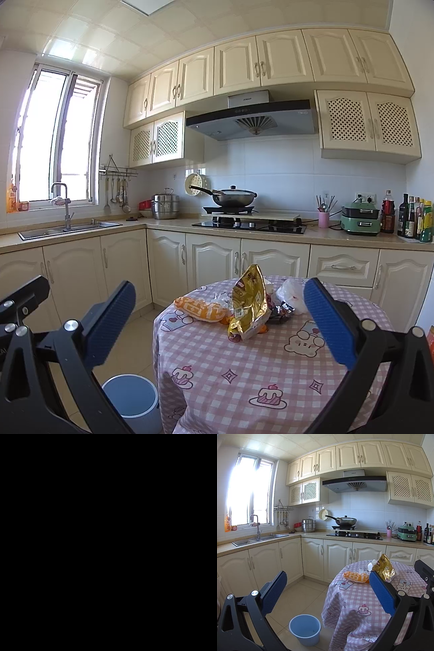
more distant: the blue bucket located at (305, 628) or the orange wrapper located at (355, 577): The blue bucket.
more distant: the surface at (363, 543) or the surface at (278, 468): The surface at (278, 468).
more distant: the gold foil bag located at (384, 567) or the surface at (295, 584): The surface at (295, 584).
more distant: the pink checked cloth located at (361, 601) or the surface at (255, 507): The surface at (255, 507).
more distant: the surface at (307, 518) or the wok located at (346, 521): The surface at (307, 518).
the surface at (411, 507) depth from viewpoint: 3.8 feet.
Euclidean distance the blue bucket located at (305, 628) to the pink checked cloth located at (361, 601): 2.4 feet.
